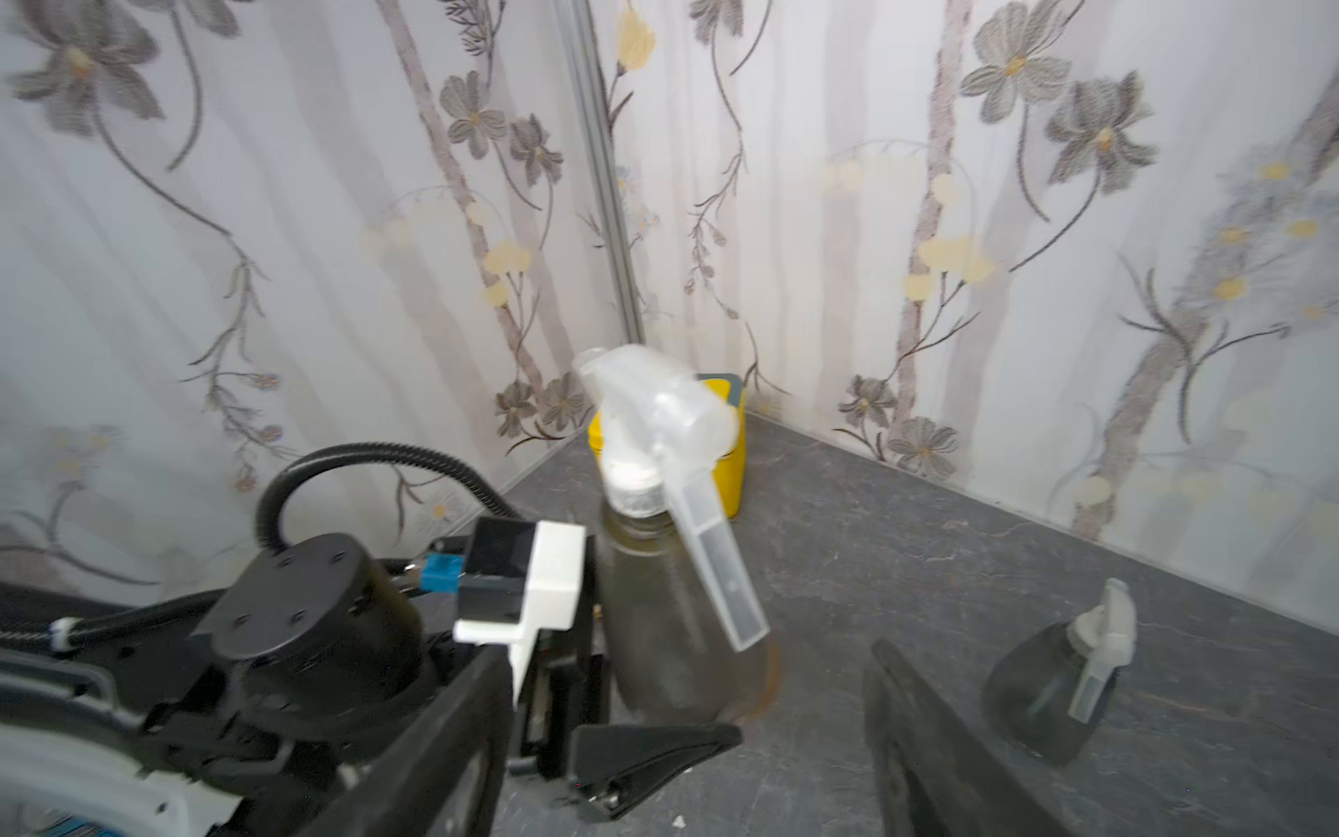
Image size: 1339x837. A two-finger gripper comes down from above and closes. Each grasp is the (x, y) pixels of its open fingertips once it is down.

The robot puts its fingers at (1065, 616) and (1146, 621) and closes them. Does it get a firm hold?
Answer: Yes

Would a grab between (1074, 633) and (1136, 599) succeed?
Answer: No

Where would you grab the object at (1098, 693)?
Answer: [[1069, 594], [1151, 667]]

